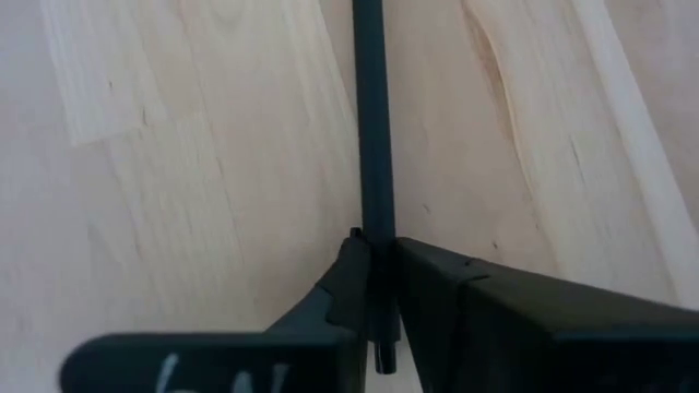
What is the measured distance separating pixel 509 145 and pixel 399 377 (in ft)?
0.251

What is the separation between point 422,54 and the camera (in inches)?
4.37

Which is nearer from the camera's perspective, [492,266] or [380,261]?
[492,266]

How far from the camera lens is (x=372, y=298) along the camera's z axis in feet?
0.328

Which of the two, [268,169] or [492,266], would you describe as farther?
[268,169]

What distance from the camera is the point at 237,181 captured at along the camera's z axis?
109 millimetres

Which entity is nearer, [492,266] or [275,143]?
[492,266]

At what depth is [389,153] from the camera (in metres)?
0.107

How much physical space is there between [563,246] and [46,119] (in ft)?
0.536

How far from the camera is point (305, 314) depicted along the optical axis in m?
0.062

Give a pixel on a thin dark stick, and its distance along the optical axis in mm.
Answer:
(371, 121), 108 mm

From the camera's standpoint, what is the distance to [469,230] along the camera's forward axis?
4.22 inches

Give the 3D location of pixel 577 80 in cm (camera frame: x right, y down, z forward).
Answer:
(7.0, -3.6, 11.0)

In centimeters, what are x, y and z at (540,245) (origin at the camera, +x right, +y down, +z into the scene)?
(5.7, 1.5, 10.7)

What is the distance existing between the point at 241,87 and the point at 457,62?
67mm

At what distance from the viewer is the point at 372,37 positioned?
10.9 centimetres

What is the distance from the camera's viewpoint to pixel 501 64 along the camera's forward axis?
111mm

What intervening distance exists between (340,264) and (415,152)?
0.144 feet
